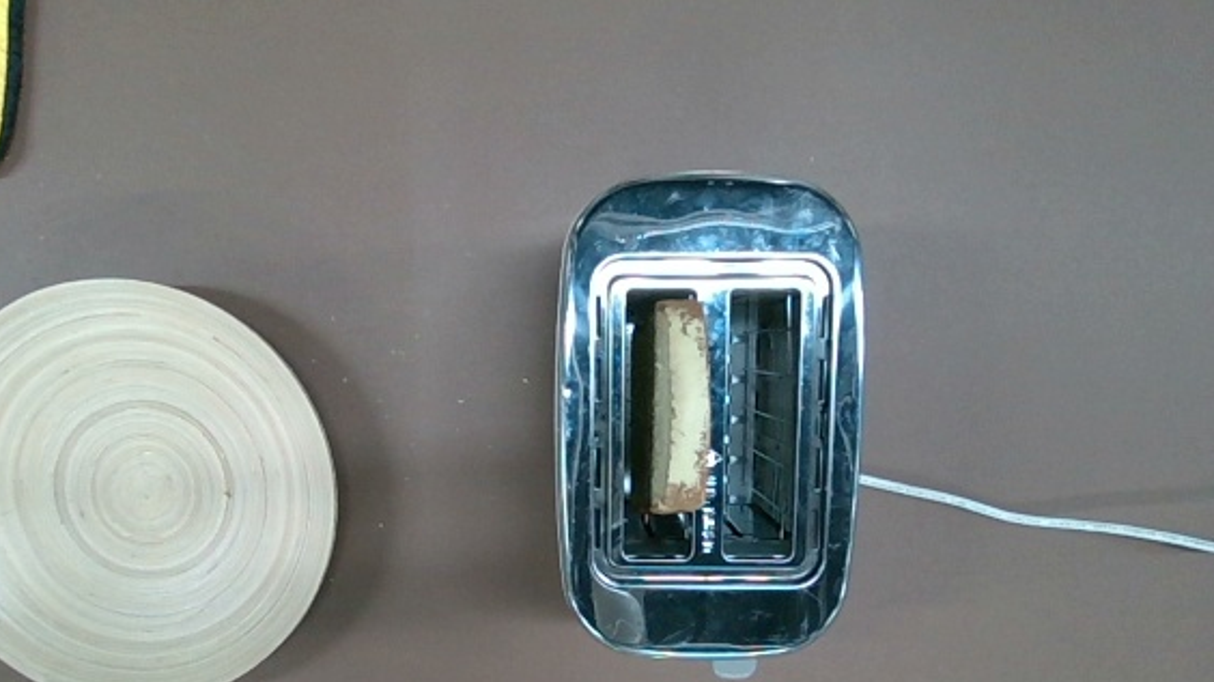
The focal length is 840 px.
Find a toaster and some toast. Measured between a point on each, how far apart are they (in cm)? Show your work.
Toaster: at (713, 601), depth ≈ 43.8 cm
Toast: at (676, 403), depth ≈ 41.6 cm
Offset in the image plane ≈ 10.5 cm
Depth offset = 43.8 - 41.6 = 2.2 cm
Total distance = √(offset in the image plane² + depth offset²) = √(10.5² + 2.2²) = 10.7 cm
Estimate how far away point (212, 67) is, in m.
0.585
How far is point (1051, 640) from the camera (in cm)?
61.6
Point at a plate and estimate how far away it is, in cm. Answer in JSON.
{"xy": [121, 491], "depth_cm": 60.9}
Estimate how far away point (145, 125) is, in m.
0.591
